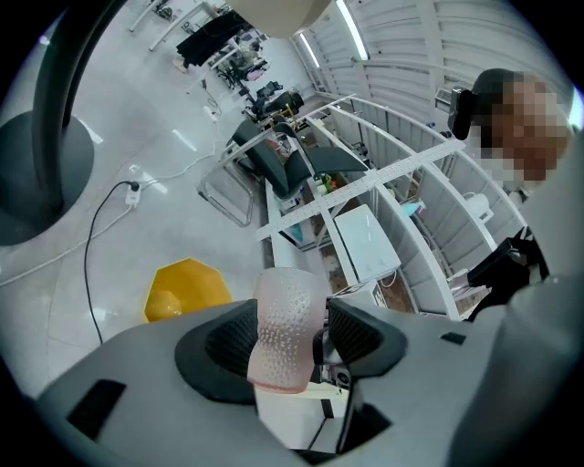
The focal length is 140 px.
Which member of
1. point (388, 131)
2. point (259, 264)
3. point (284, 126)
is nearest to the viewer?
point (284, 126)

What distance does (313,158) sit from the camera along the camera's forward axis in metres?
0.876

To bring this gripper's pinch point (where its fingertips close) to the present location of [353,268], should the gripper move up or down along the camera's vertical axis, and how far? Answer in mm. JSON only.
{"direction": "down", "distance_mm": 166}

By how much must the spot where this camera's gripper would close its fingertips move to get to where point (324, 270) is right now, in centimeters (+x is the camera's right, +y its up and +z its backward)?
(32.2, -35.4, -126.3)

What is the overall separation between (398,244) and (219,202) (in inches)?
52.49

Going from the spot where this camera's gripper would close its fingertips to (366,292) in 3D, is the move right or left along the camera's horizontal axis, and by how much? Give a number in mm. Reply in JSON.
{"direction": "right", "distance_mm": 92}

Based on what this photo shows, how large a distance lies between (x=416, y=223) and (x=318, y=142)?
6.434 ft

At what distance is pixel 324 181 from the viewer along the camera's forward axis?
1.403 m

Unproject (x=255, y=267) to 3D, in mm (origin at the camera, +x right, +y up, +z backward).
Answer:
(-268, -263, -952)

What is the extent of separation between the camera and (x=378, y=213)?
1086 millimetres

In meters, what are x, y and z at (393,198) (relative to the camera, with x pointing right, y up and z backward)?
(0.647, 0.210, -0.754)

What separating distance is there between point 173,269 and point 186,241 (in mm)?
379

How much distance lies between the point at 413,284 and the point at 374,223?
0.636 m

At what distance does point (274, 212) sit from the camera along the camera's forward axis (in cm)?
122.7

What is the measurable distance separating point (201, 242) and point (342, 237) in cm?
82.5

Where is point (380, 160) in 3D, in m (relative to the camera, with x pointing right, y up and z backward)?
(1.052, 0.847, -1.367)

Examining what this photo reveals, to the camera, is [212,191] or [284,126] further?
[212,191]

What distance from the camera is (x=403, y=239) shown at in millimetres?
760

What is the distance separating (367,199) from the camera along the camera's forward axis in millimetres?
1172

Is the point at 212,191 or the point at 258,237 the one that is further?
the point at 258,237

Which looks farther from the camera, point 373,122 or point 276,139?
point 373,122

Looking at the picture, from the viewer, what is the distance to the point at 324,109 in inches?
76.82

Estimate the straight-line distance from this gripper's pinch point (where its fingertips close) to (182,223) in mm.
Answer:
721

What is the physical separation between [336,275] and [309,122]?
90.51 inches

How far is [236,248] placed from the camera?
864 mm

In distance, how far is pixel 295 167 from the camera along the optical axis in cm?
95.0

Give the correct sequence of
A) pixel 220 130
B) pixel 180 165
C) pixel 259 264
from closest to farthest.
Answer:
pixel 180 165 → pixel 259 264 → pixel 220 130
